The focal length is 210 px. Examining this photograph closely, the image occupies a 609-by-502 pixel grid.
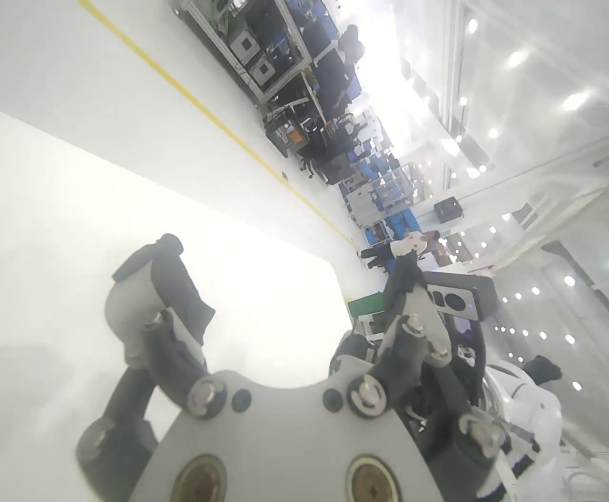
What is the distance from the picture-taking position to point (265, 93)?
283.7cm

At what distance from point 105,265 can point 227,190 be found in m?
1.520

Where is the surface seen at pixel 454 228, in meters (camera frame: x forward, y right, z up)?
(5.189, 3.952, 0.503)

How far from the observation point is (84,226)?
0.244 m

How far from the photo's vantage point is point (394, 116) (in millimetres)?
5279

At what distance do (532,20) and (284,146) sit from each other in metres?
4.172

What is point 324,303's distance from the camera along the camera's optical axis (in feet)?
2.324

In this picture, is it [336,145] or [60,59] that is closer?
[60,59]

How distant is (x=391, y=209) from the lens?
557.1 cm

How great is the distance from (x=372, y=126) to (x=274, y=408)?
532.6 cm

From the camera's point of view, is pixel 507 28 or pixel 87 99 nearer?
pixel 87 99

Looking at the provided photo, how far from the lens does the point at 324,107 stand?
325.0 cm

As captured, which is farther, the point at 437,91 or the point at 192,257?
the point at 437,91

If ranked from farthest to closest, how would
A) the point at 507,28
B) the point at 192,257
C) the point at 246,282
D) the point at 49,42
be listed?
1. the point at 507,28
2. the point at 49,42
3. the point at 246,282
4. the point at 192,257

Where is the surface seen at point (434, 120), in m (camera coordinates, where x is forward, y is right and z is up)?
(5.163, 3.435, 3.125)

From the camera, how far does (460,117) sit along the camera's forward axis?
4902 millimetres

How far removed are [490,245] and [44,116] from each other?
797.4 cm

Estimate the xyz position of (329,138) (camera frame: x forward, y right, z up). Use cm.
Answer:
(395.2, 68.1, 206.7)

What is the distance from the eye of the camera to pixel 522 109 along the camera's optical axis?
383.8 centimetres

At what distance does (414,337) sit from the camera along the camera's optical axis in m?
0.076

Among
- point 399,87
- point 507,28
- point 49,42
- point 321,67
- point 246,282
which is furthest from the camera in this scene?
point 399,87

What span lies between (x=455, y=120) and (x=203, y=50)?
555.7 centimetres

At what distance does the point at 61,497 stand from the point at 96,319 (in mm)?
134
